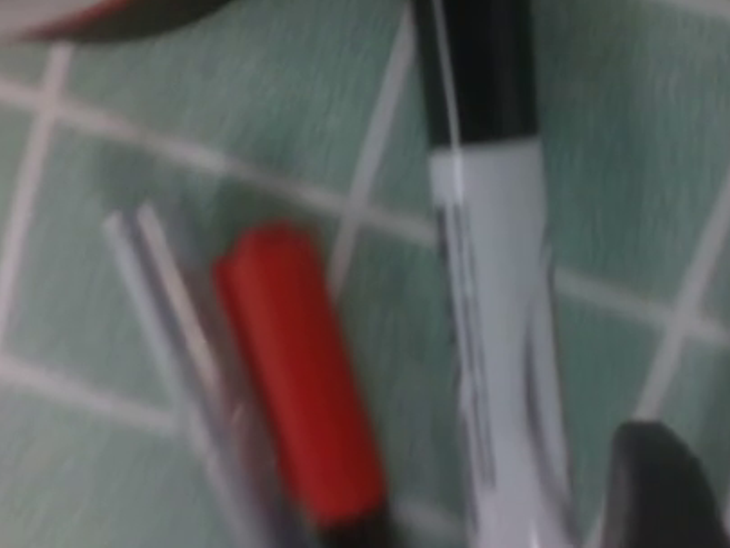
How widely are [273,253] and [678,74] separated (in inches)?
2.48

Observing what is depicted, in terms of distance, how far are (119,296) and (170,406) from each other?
0.02m

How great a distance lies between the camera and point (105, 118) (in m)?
0.17

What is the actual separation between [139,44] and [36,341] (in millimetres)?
51

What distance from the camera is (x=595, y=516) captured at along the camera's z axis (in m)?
0.16

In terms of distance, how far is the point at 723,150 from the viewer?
154 millimetres

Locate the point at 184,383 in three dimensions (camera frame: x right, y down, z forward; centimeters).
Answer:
(-2.9, 1.7, 17.3)

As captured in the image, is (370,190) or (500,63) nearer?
(500,63)

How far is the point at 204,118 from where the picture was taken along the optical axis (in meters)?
0.17

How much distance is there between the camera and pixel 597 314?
160 millimetres

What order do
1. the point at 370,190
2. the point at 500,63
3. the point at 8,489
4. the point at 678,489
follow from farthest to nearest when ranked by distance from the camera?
1. the point at 8,489
2. the point at 370,190
3. the point at 500,63
4. the point at 678,489

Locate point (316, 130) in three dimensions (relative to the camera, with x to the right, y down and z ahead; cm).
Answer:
(-0.7, -2.2, 16.4)

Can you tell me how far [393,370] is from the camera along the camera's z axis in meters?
0.17

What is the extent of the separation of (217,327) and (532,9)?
0.07 m

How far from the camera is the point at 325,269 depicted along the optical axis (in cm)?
16.7

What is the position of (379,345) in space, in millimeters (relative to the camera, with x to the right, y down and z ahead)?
(2, 11, 167)

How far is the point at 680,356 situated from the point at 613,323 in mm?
11

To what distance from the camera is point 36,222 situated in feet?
0.57

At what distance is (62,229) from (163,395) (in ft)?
0.10

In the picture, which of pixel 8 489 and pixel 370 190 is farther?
pixel 8 489

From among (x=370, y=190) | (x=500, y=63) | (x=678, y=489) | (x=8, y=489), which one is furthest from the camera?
(x=8, y=489)

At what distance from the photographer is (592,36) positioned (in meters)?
0.15

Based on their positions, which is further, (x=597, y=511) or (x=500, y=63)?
(x=597, y=511)
